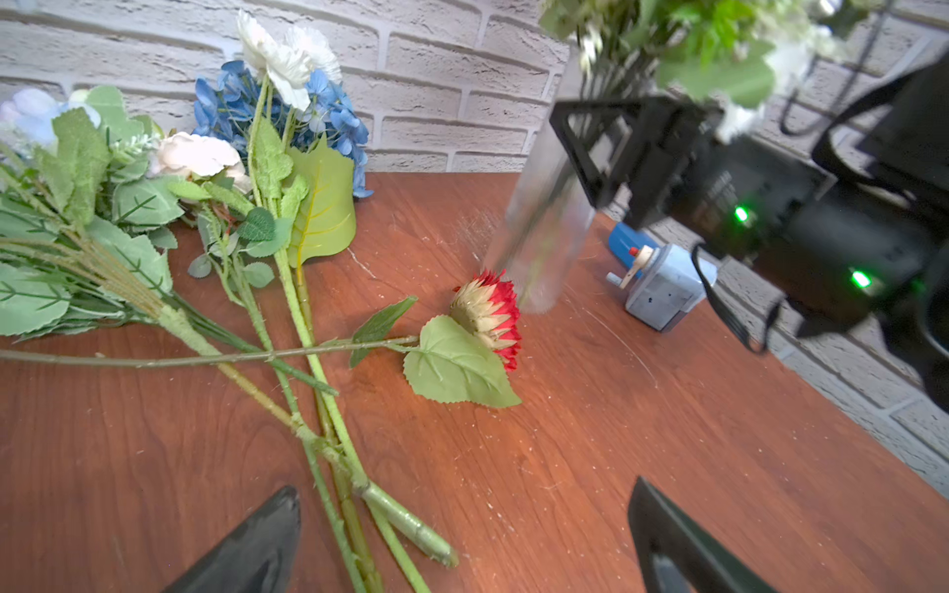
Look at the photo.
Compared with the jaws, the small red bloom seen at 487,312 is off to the right.
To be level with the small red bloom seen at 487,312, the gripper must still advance 17.6 cm.
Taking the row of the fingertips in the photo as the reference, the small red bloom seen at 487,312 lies above it.
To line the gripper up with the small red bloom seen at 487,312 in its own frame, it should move 1.6 cm right and 3.8 cm down.
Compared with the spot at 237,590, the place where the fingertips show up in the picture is higher.
